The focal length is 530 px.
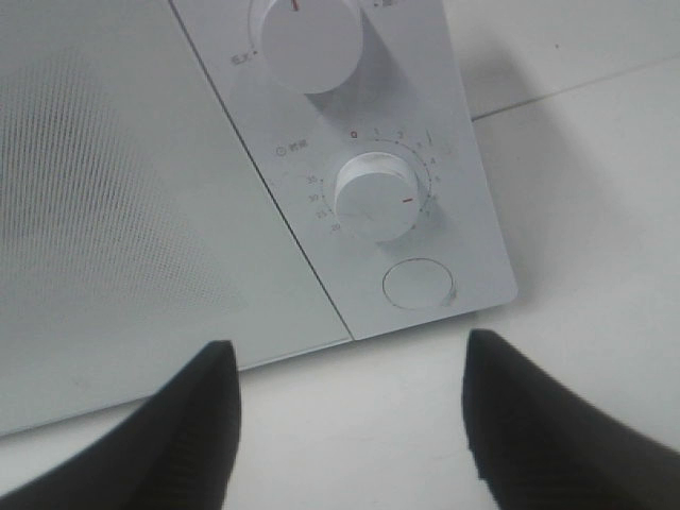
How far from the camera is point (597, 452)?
0.255 ft

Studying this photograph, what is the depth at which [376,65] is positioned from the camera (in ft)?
0.67

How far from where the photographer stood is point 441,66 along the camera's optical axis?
20.4 cm

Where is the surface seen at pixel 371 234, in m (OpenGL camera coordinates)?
(0.014, 0.000, -0.231)

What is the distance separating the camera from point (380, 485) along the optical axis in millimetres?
239

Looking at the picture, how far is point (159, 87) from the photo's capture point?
0.716 feet

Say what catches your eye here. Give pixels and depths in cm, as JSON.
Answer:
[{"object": "button", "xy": [417, 285], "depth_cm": 26.6}]

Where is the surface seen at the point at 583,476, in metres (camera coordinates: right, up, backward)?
(0.036, -0.035, -0.078)

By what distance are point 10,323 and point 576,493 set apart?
314 millimetres

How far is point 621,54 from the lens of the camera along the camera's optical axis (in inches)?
20.75

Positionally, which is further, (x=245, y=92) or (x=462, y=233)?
(x=462, y=233)

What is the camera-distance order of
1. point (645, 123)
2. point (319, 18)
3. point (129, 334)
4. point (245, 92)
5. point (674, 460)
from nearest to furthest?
point (674, 460), point (319, 18), point (245, 92), point (129, 334), point (645, 123)

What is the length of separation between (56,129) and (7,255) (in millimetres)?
83

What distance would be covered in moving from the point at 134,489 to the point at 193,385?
3.1 cm

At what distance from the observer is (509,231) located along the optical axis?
0.35 m

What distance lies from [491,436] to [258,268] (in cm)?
17.6

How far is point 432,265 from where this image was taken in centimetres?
25.8

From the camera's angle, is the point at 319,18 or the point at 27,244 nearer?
the point at 319,18
